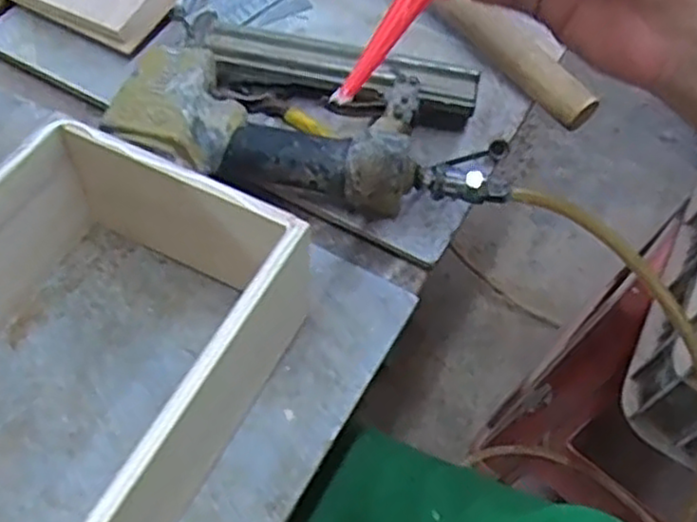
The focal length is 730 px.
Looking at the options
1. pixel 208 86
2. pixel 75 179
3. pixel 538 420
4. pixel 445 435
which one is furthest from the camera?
pixel 445 435

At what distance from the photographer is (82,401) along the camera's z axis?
414 mm

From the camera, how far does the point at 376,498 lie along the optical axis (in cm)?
47.9

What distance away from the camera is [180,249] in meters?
0.460

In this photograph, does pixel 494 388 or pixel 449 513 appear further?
pixel 494 388

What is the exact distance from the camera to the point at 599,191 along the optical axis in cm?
143.3

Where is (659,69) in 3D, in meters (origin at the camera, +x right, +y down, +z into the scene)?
(0.130, -0.080, 0.306)

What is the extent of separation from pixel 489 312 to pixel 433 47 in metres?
0.739

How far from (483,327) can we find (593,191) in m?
0.414

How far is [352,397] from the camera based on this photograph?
42.7 cm

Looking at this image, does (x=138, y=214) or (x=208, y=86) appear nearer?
(x=138, y=214)

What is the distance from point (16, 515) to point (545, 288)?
3.523 feet

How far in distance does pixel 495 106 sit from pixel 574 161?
94.1 cm

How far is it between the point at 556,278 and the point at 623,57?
105.2cm

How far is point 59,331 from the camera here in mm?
437

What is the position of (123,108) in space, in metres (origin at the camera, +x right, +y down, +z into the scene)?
(-0.140, -0.095, 0.455)

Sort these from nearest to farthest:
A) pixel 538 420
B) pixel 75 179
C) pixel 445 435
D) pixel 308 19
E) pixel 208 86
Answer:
pixel 75 179, pixel 208 86, pixel 308 19, pixel 538 420, pixel 445 435

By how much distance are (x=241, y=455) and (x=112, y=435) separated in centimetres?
7.2

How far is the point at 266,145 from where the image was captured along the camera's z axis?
468mm

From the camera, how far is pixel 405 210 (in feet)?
1.628

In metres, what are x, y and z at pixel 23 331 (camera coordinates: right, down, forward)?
(-0.194, 0.042, 0.435)

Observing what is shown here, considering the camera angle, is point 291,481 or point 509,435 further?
point 509,435

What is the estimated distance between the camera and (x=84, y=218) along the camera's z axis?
468 millimetres
